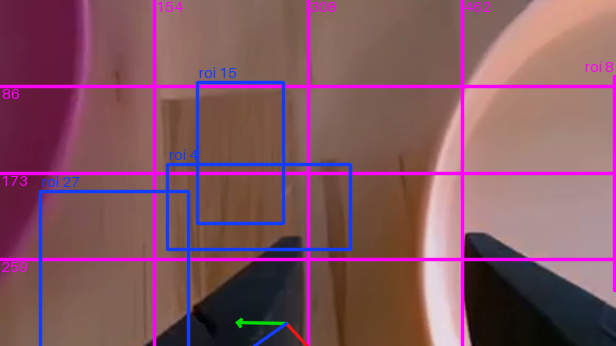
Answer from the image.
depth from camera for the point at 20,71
approx. 0.153 m
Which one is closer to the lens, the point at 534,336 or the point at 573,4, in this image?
the point at 534,336
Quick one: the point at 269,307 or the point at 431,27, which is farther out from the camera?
the point at 431,27
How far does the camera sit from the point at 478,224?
approx. 0.176 m
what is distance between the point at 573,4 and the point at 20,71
approx. 0.157 m
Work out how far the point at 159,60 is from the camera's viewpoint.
approx. 0.170 m
